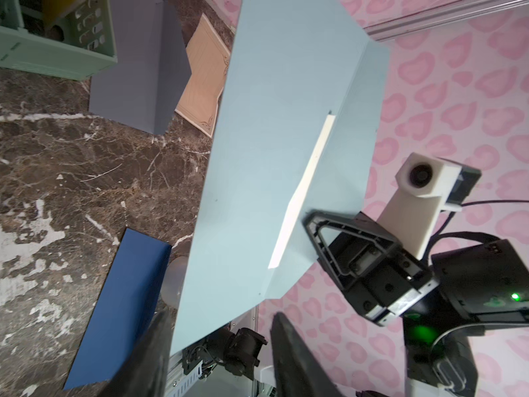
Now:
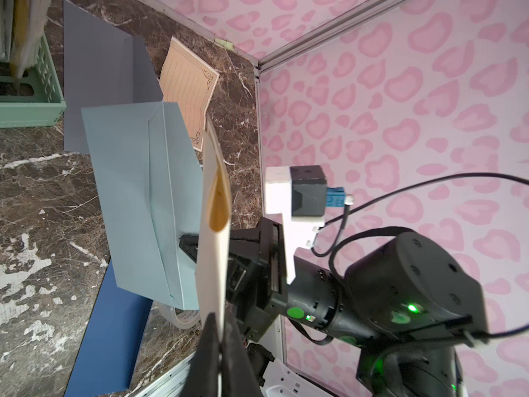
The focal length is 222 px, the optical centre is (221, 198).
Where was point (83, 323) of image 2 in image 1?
[91, 304]
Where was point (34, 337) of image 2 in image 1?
[40, 318]
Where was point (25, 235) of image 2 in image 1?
[40, 201]
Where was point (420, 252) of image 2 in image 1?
moved
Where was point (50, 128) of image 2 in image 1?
[76, 83]
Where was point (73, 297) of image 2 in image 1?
[83, 276]
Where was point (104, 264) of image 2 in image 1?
[116, 243]
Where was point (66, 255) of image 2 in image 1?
[80, 228]
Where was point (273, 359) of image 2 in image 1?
[265, 343]
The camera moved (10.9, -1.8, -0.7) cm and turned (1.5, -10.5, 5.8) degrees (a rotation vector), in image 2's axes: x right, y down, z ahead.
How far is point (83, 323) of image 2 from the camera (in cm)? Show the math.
Match in image 1: (91, 304)
Lens distortion: small, but non-square pixels can throw off triangulation
Estimated depth ≈ 35.9 cm
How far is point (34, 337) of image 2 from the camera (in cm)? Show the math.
Match in image 1: (40, 318)
Lens distortion: small, but non-square pixels can throw off triangulation
Estimated depth ≈ 31.5 cm
